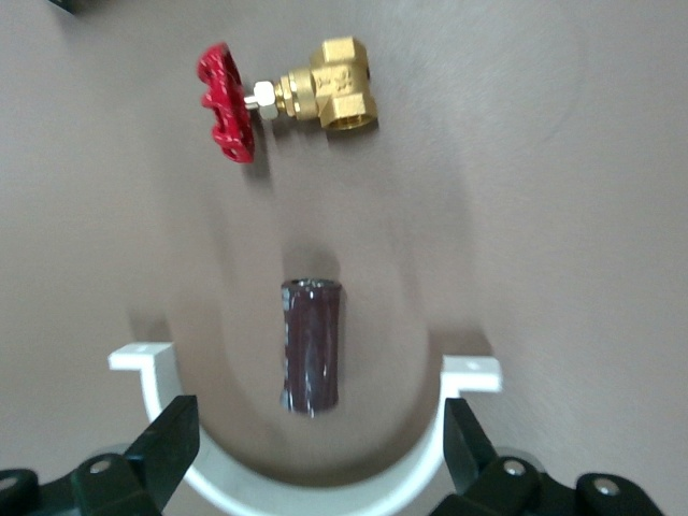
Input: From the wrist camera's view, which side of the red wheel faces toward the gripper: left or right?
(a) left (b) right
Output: b
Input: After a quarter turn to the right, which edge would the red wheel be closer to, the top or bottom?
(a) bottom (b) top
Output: b
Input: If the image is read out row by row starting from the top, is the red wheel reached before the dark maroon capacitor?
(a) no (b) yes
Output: b
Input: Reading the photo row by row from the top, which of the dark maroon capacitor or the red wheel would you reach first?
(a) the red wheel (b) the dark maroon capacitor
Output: a
